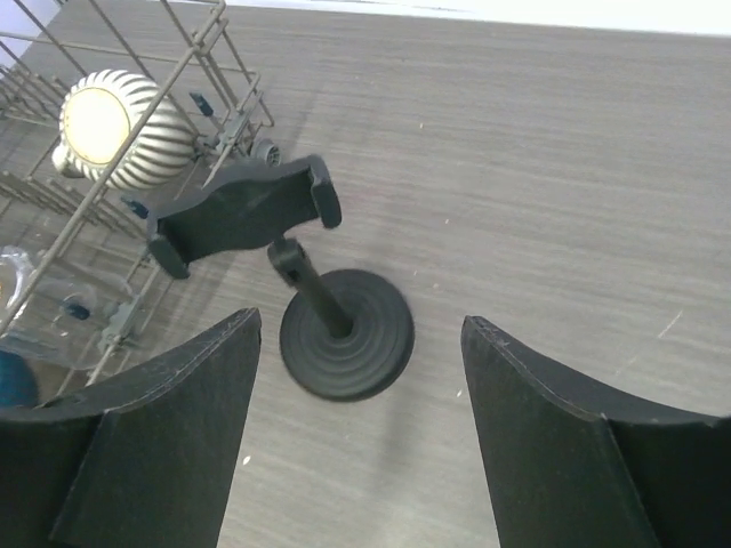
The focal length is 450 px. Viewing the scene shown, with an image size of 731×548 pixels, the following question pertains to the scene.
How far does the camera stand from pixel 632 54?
445 millimetres

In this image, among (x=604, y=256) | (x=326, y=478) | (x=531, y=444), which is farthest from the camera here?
(x=604, y=256)

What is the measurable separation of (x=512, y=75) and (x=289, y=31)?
286 mm

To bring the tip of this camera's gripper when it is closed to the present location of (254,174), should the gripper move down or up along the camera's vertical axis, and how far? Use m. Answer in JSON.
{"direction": "up", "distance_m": 0.058}

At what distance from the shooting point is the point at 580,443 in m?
0.070

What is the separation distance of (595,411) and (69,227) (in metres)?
0.298

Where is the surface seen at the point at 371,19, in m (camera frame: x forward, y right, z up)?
(0.540, 0.006, 0.308)

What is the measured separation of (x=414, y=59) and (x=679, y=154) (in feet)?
0.924

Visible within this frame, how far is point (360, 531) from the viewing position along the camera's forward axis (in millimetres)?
311

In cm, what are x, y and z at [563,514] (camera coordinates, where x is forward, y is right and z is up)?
(7.7, 3.4, -4.2)

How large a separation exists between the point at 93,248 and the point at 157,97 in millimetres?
234

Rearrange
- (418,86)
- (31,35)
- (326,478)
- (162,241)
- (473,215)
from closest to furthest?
(162,241) < (326,478) < (473,215) < (418,86) < (31,35)

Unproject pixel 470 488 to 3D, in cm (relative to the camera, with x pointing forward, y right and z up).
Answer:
(31.0, 7.2, -15.0)

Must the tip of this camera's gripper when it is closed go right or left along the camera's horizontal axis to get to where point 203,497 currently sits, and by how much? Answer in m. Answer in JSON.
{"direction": "left", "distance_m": 0.035}

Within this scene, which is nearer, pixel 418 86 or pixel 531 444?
pixel 531 444

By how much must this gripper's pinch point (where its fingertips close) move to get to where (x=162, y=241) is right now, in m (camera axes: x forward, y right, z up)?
(0.021, -0.075, 0.030)

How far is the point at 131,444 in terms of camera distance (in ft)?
0.232

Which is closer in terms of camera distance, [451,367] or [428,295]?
[451,367]

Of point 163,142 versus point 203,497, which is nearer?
point 203,497

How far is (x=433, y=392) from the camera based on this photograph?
1.124 feet

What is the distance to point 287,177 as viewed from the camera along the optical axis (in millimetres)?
182

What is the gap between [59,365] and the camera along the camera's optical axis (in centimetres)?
35.1

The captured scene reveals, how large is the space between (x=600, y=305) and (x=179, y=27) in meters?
0.414

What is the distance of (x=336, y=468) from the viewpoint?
33.2cm

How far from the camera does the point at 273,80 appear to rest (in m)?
0.527

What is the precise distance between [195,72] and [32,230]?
0.267 m

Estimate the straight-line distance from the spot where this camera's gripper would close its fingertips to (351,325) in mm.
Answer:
207
